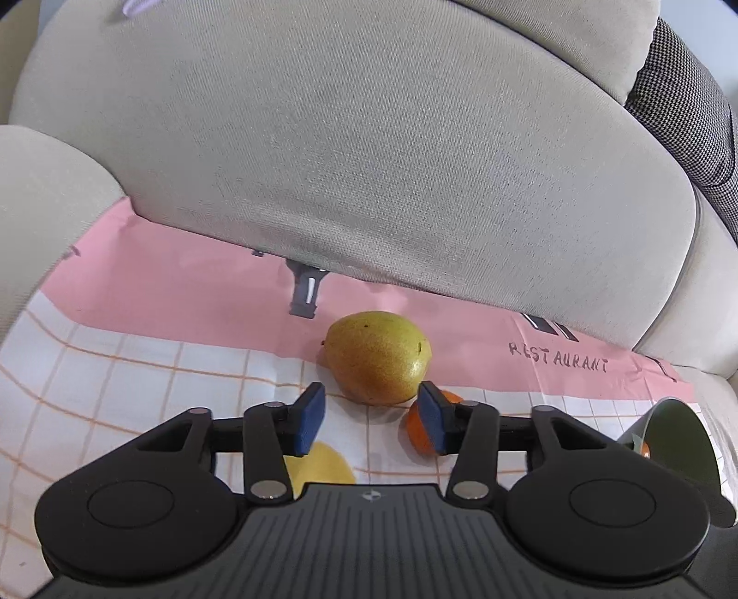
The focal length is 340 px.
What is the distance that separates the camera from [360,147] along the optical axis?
10.63 inches

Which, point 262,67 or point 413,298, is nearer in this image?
point 262,67

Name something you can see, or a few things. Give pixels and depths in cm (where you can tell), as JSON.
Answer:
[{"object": "lemon", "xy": [318, 467], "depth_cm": 18.1}, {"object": "tangerine", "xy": [419, 430]}, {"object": "bowl", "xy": [673, 437]}, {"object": "yellow-green pear", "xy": [377, 357], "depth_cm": 19.7}]

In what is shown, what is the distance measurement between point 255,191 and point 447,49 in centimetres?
21.8

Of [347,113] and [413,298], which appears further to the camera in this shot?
[413,298]

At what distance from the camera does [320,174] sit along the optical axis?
0.279 metres

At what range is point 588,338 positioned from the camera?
38.7cm

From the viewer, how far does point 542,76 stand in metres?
0.257

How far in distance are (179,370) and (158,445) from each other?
0.456 ft

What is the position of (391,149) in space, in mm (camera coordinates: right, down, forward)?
(17, -135, 274)

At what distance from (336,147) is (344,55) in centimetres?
8.4

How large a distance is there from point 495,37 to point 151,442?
1.262 feet

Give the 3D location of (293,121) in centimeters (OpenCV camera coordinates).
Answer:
(-6.6, -15.6, 25.3)

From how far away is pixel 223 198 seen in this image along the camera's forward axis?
0.923 feet

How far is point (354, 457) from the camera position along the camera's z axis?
7.69 inches

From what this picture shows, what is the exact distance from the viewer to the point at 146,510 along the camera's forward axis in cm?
4.6

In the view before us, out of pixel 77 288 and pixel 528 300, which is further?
pixel 528 300

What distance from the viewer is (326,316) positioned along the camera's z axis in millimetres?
260
